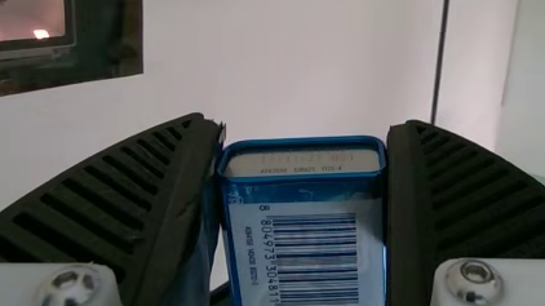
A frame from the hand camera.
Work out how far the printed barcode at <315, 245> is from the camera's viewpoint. ~4.4in
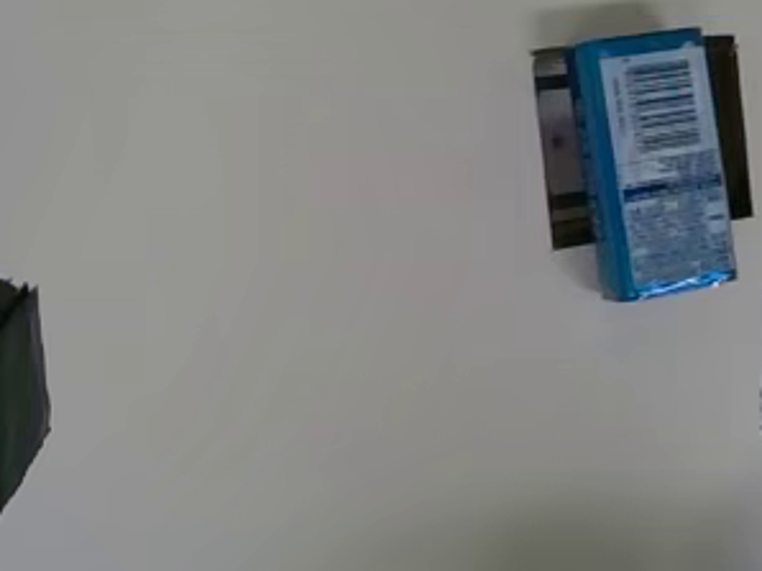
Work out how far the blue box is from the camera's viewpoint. ~11.4in
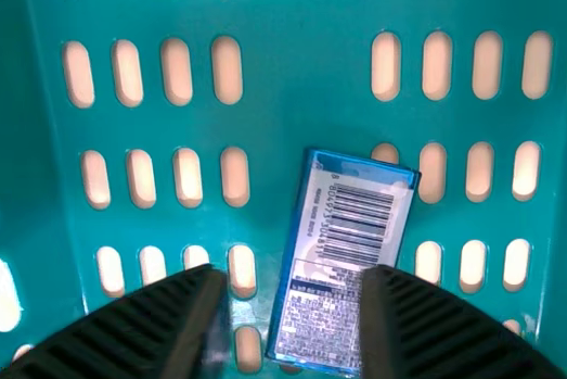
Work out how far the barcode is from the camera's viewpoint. ~5.7in
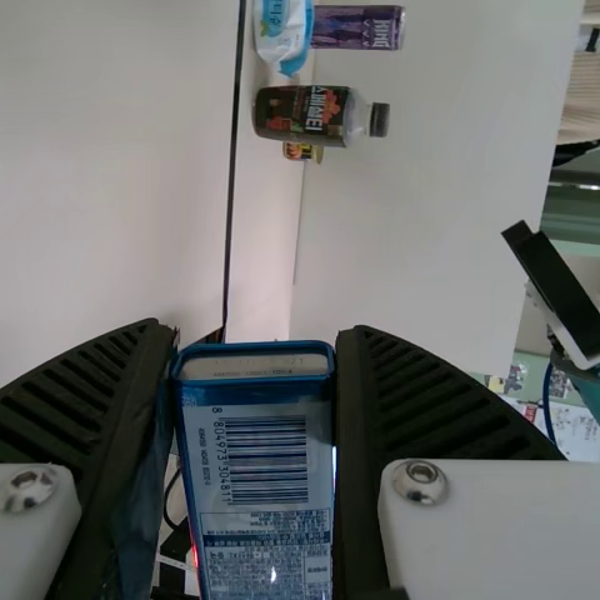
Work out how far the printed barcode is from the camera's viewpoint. ~4.4in
